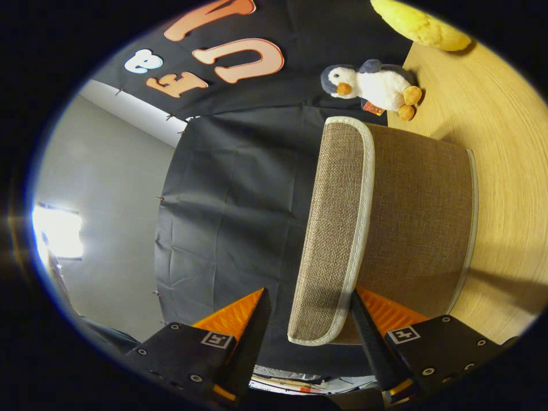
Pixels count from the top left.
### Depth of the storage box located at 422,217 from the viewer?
approximately 125mm

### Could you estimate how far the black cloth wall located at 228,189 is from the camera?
approximately 1036mm

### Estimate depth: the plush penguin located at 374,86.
approximately 267mm

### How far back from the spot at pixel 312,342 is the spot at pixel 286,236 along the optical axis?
approximately 745mm

